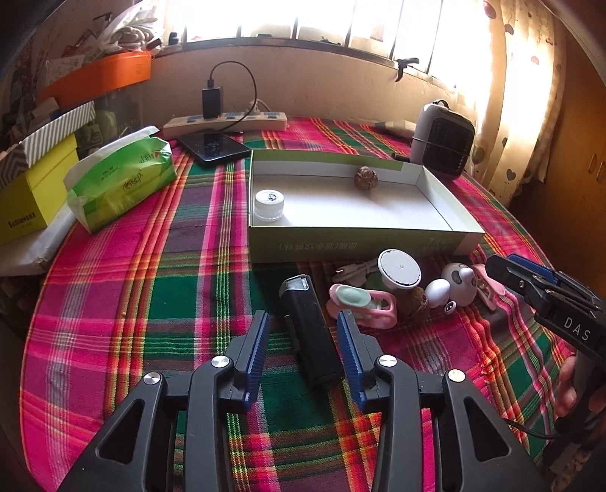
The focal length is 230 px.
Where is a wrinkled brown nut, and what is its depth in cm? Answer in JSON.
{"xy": [366, 176], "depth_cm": 25.9}
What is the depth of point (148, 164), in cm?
20.8
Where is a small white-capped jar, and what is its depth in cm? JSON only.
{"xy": [269, 204], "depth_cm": 19.7}
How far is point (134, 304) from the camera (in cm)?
13.7
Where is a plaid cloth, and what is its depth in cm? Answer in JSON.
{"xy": [152, 303], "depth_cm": 14.1}
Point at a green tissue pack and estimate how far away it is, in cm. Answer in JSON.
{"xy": [121, 178], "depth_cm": 18.8}
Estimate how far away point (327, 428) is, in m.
0.104
